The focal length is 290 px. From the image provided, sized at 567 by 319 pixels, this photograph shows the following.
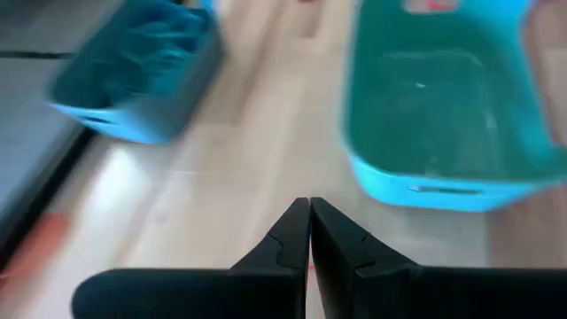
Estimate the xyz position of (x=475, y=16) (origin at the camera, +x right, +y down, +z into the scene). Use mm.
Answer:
(134, -102, 200)

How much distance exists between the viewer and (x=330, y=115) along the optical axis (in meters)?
0.225

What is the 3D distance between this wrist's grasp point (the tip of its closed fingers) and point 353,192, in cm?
8.7

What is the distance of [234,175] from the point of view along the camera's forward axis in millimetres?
216

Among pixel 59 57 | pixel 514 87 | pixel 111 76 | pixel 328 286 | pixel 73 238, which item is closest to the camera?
pixel 328 286

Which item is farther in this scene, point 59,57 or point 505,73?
point 59,57

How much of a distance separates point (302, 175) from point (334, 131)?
43 mm

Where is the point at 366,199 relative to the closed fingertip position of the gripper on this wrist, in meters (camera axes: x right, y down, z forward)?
(0.042, 0.005, 0.076)

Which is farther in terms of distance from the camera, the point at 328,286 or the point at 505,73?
the point at 505,73

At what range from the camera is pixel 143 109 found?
201 millimetres

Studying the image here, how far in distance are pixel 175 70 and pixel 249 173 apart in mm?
107

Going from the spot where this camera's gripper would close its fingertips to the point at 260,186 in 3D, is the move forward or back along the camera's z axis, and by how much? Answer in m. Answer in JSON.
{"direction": "forward", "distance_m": 0.097}

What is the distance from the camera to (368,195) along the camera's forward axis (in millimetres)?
186

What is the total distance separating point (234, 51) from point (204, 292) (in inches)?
11.34

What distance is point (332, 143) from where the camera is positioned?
0.212 m

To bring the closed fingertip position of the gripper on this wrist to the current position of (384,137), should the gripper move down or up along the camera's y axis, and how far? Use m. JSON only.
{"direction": "up", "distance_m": 0.036}

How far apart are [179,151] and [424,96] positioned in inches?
7.79

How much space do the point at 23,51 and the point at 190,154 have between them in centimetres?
289.4

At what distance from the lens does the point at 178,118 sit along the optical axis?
0.233 metres

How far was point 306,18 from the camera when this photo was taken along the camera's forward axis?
293mm

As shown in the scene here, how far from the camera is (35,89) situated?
1911 mm

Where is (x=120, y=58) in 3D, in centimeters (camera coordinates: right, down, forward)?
(-15.0, -9.4, 25.7)

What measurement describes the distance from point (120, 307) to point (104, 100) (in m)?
0.259

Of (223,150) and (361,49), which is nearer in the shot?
(361,49)

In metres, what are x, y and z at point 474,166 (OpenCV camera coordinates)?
(0.118, 0.003, 0.178)

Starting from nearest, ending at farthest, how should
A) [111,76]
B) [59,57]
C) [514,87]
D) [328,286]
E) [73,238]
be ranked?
[328,286], [514,87], [73,238], [111,76], [59,57]

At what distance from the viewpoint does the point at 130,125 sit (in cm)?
21.1
